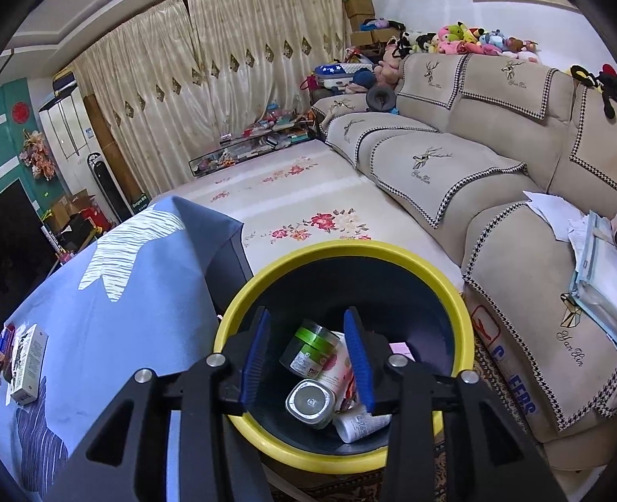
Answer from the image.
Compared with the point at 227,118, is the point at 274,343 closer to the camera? Yep.
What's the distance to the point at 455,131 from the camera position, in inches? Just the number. 43.7
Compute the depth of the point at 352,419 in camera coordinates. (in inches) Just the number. 9.6
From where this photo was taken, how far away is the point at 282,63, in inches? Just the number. 78.4
